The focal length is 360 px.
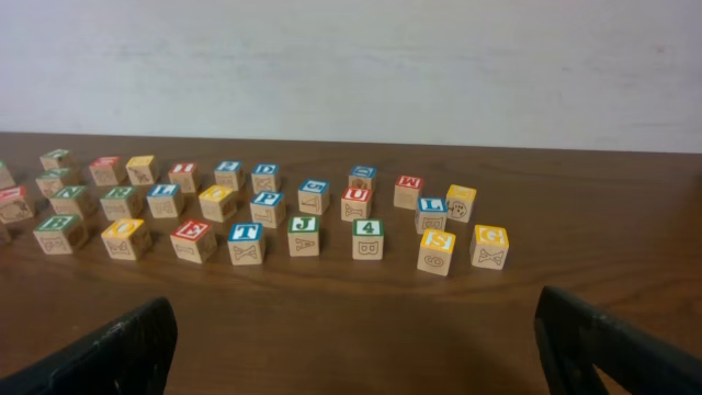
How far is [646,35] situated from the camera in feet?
1.661

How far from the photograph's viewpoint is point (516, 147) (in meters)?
0.607

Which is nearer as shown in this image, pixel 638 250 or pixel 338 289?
pixel 338 289

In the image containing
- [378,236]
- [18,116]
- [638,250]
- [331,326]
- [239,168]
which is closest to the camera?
[331,326]

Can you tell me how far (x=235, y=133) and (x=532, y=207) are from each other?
487 millimetres

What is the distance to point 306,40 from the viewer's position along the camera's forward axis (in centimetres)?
54.4

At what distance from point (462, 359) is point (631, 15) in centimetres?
54.1

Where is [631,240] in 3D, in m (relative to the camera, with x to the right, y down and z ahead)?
(0.314, 0.050, 0.389)

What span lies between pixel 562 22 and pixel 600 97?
138 mm

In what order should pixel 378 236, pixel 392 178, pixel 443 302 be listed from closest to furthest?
pixel 443 302 < pixel 378 236 < pixel 392 178

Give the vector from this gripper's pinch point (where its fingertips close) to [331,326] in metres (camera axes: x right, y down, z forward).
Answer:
(-0.013, 0.073, 0.198)

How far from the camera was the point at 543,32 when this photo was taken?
1.689 ft

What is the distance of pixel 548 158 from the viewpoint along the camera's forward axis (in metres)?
0.570

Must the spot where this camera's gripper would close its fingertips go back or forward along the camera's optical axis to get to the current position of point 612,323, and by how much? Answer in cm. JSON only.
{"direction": "back", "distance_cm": 2.5}

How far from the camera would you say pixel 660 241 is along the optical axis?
15.25 inches

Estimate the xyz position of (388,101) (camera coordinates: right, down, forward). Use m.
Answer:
(0.068, -0.155, 0.583)

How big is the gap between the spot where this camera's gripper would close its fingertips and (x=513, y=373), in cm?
22.4

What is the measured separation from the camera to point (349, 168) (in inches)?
21.16

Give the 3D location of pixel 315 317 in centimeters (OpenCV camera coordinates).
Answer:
(-2.7, 10.3, 30.0)

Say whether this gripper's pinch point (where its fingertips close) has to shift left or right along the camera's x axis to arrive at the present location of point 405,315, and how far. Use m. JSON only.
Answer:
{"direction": "right", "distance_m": 0.049}

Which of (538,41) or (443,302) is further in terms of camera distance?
(538,41)

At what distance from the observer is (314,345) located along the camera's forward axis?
0.910ft

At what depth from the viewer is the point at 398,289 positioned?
0.328 m

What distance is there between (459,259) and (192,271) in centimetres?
26.6

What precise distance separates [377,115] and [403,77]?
74mm

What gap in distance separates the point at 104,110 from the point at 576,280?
0.751m

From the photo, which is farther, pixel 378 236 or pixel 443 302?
pixel 378 236
